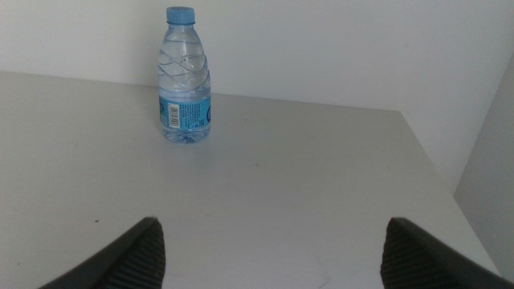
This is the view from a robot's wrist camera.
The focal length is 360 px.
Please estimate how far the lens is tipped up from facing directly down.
62 degrees
